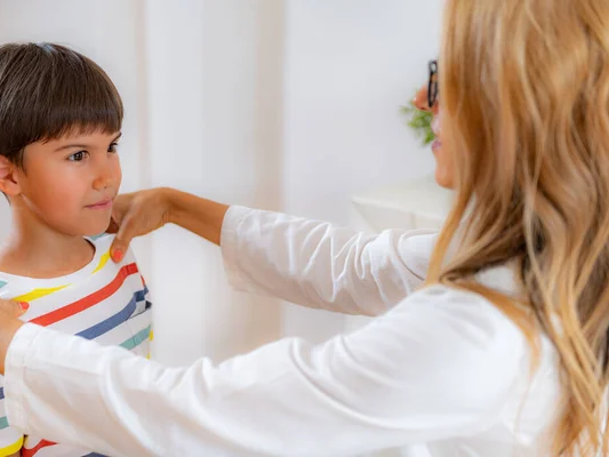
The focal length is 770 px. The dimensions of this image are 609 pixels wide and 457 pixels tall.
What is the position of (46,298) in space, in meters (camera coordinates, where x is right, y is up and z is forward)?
(-0.33, -0.09, 0.97)

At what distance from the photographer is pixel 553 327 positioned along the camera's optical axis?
2.26ft

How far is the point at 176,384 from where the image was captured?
729 millimetres

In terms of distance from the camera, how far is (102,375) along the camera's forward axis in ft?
2.40

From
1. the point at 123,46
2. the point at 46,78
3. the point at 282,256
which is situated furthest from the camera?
the point at 123,46

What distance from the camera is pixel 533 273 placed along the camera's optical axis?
703 millimetres

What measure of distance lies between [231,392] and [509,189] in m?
0.32

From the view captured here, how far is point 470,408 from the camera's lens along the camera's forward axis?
69 centimetres

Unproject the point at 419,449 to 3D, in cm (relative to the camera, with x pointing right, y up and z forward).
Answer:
(12, -23, 79)

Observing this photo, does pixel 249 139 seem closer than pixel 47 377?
No

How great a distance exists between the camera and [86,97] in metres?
0.94

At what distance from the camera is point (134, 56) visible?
4.84ft

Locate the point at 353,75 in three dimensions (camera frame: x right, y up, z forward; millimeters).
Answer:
(107, 334, 1678)

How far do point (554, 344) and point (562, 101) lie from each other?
0.72ft

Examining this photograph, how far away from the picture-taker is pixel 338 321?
1.84 meters

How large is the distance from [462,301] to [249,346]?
1187 mm

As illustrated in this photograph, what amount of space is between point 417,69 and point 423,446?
1.06 metres

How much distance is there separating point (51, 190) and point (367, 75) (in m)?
0.91

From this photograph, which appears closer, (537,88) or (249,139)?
(537,88)

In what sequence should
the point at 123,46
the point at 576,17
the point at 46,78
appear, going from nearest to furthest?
1. the point at 576,17
2. the point at 46,78
3. the point at 123,46

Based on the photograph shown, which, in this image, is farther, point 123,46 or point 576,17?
point 123,46

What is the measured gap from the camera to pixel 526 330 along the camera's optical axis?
0.69m
